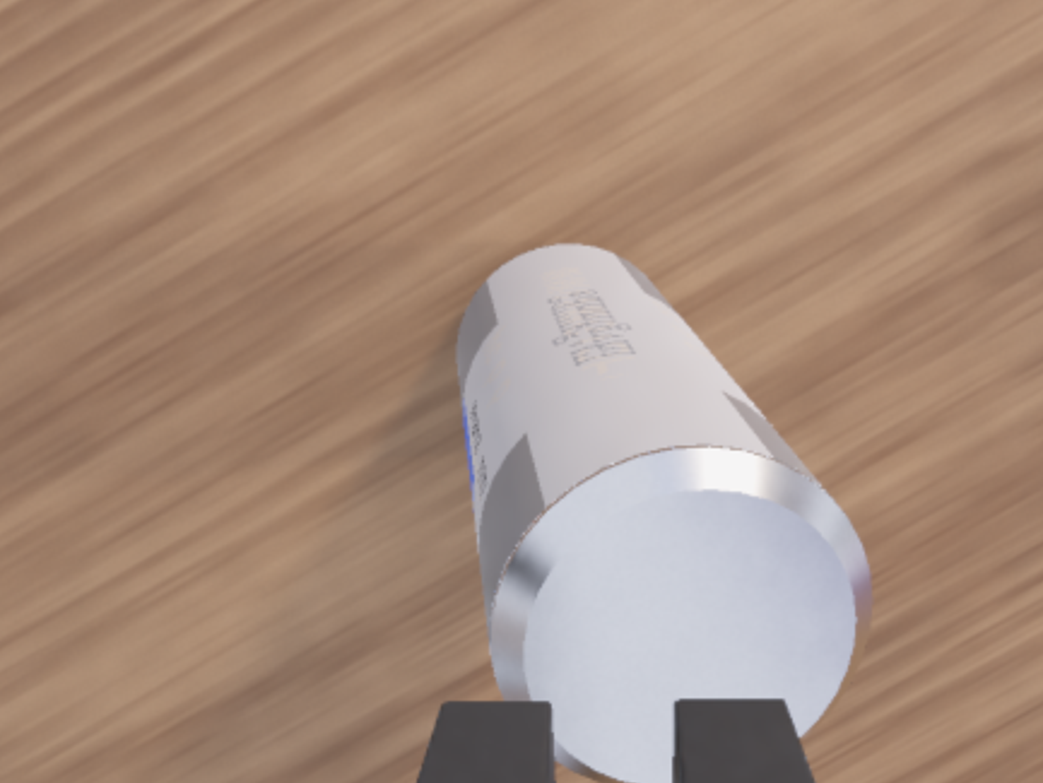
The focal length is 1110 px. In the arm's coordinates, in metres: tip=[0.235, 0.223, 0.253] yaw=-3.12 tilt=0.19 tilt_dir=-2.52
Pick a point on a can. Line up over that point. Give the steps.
Can: pixel (641, 521)
Spot straight below the gripper: (485, 267)
Offset right in the image ≈ 0.012 m
Offset up in the image ≈ -0.002 m
Image right, in the arm's axes = (cos(yaw), sin(yaw)) = (cos(-3.12), sin(-3.12)) = (-1.000, -0.022)
Image up, in the arm's axes = (-sin(yaw), cos(yaw)) = (0.022, -1.000)
Move = offset right · image right + offset up · image up = 0.012 · (-1.000, -0.022) + (-0.002) · (0.022, -1.000) = (-0.012, 0.002) m
Target = tip + move = (0.235, 0.223) + (-0.012, 0.002) = (0.223, 0.225) m
Length of the move = √((-0.012)² + 0.002²) = 0.012 m
Lined up to begin with (within 0.02 m)? 0.012 < 0.02, so yes
